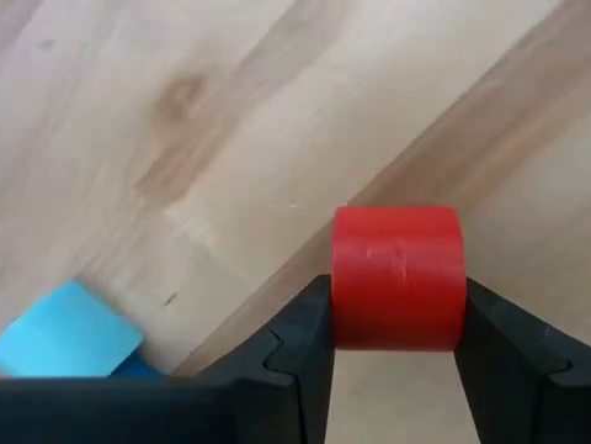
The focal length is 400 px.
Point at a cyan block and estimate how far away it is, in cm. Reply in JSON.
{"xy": [64, 345], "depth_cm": 11.4}
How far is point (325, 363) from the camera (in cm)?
8.4
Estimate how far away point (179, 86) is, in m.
0.11
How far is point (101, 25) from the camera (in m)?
0.10
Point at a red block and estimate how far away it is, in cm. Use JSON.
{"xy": [397, 279], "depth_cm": 9.1}
